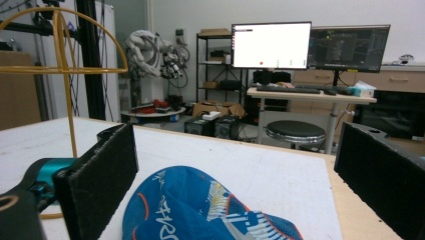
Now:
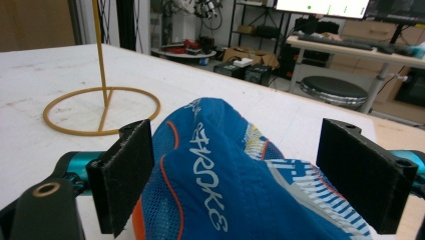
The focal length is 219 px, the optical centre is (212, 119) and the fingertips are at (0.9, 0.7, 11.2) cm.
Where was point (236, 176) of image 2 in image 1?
[193, 235]
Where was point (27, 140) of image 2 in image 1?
out of view
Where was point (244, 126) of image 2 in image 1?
[206, 187]
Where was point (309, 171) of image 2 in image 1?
[261, 219]
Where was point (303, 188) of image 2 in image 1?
[255, 236]
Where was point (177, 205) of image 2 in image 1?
out of view
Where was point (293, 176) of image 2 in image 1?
[247, 226]
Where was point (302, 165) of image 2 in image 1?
[254, 215]
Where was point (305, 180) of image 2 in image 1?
[258, 228]
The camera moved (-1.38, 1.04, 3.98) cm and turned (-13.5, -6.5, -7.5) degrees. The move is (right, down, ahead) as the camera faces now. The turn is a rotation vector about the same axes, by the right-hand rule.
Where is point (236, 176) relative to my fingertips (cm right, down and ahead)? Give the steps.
In image 1: (193, 235)
Lens distortion: small
With the camera's turn undone = (193, 235) rotated by (13.5, 6.5, 7.5) degrees = (208, 173)
Parallax in x = 208 - 236 = -28 px
Pixels from centre = 208 - 212 = -4 px
Depth = (focal length * move right - pixels from centre * move ahead) / parallax = (219 * (-1.38) - (-4) * 3.98) / (-28) = (-302.22 - (-15.92)) / (-28) = -286.3 / (-28) = 10.2 cm
Right of the camera = (x - centre x) * depth / focal length = (236 - 212) * 10.2 / 219 = 1.1 cm
Down from the camera = (y - centre y) * depth / focal length = (176 - 119) * 10.2 / 219 = 2.7 cm
Offset = (right, down, depth) - fingertips = (1.1, 2.7, 10.2) - (0.9, 0.7, 11.2) = (0.2, 2.0, -1.0) cm
If I closed now, would that point be between the fingertips? maybe
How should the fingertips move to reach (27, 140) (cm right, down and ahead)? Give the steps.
In image 1: out of view, so can't triangulate
Depth by eye ≈ 24.6 cm
Right of the camera ≈ -21.1 cm
Down from the camera ≈ 2.4 cm
Offset = (right, down, depth) - fingertips = (-21.1, 2.4, 24.6) - (0.9, 0.7, 11.2) = (-22.0, 1.7, 13.4) cm
If I closed now, would that point be between the fingertips? no
